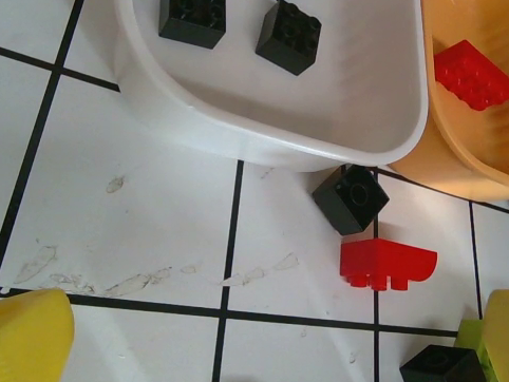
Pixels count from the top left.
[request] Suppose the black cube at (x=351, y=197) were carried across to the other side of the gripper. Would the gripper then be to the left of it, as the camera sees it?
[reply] no
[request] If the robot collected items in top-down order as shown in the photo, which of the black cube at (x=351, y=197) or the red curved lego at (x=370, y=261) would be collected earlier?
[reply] the black cube
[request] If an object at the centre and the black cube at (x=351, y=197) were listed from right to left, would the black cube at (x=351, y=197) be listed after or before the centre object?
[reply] before
